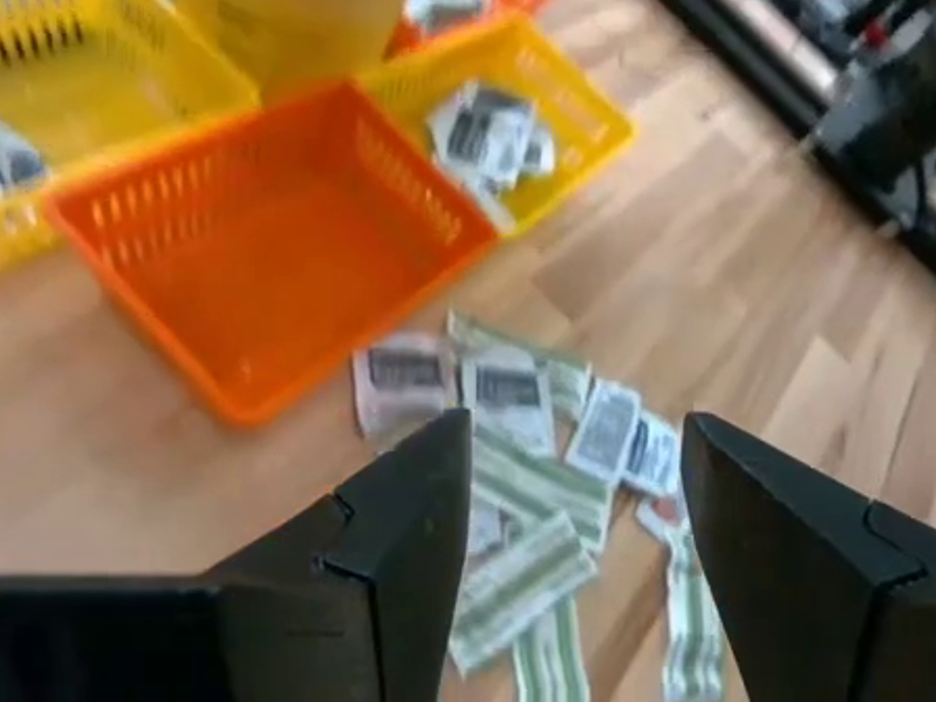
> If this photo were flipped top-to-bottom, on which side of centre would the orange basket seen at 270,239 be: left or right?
left
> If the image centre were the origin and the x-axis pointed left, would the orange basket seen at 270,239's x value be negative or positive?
positive
